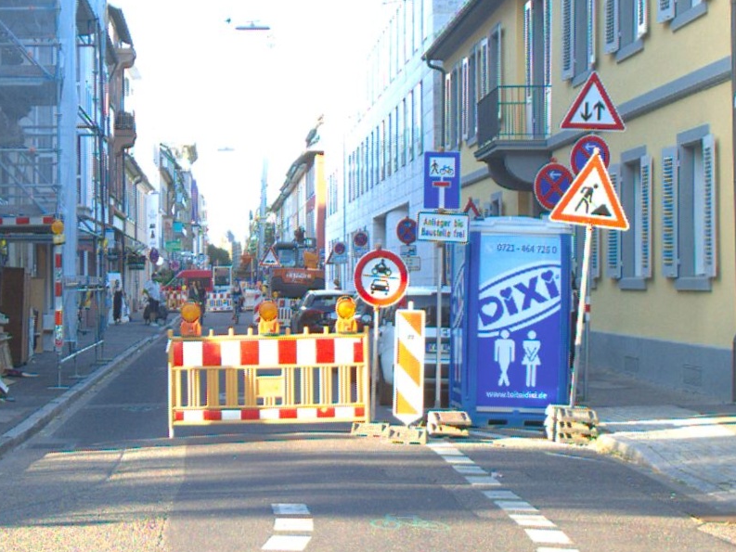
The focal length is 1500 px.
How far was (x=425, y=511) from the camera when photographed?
10.5 metres

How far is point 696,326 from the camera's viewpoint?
70.2 ft

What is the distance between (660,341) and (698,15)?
4764 millimetres

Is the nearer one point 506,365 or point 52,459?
point 52,459

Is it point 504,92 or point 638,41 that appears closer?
point 638,41

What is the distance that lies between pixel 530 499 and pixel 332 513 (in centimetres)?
177

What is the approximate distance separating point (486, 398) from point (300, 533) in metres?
8.10

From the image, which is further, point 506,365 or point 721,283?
point 721,283

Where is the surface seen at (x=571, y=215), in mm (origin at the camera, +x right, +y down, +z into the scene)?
(2131, -611, 16235)

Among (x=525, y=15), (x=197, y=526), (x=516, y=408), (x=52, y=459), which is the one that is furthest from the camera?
(x=525, y=15)

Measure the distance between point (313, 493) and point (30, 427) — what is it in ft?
20.0

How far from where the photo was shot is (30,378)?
2374 cm

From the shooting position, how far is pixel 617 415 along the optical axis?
17444 mm

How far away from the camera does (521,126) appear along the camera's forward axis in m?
33.4

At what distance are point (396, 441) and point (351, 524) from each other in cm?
608

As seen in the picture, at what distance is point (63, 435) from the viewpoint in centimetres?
1636

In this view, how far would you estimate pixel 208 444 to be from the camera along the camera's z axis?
14882 millimetres

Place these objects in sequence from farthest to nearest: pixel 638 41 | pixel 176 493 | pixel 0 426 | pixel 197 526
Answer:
pixel 638 41
pixel 0 426
pixel 176 493
pixel 197 526

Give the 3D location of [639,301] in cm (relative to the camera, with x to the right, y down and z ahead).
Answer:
(421, 38, 2416)

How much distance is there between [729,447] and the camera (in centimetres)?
1449

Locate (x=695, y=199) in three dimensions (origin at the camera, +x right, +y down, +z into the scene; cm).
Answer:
(457, -103, 2183)

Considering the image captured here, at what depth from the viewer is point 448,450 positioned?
47.5ft

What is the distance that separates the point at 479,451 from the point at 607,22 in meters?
12.6
